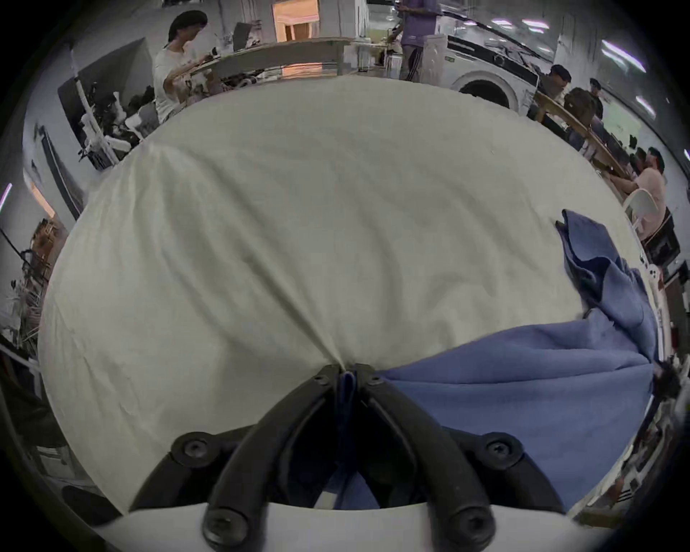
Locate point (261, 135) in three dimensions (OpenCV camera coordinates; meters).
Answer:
(-0.111, -0.186, 0.213)

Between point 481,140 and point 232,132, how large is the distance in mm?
382

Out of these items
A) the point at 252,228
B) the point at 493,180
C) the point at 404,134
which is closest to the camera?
the point at 252,228

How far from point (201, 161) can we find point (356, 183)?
0.211 metres

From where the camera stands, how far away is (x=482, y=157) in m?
0.197

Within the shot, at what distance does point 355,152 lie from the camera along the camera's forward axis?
18.3 centimetres

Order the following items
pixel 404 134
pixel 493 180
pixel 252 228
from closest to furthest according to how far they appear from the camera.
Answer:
1. pixel 252 228
2. pixel 493 180
3. pixel 404 134

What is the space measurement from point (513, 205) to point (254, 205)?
249 mm

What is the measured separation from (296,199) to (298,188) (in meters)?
0.013

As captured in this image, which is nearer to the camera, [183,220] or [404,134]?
[183,220]

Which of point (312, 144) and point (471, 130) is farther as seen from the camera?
point (471, 130)

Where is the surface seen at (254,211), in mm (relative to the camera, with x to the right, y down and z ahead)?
(-72, -51, 146)

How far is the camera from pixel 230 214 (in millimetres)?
145

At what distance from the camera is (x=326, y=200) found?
15.2cm

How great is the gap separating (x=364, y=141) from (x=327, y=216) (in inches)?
4.82

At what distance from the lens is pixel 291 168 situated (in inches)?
6.71

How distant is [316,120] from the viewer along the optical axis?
0.230 m

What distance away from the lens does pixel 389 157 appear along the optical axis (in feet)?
0.589

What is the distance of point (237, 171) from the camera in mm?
172

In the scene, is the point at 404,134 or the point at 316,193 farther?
the point at 404,134

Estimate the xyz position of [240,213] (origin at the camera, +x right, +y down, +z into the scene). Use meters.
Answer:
(-0.084, -0.051, 0.146)

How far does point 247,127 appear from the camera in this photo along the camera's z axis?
0.767 ft

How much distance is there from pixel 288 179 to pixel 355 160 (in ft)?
0.219
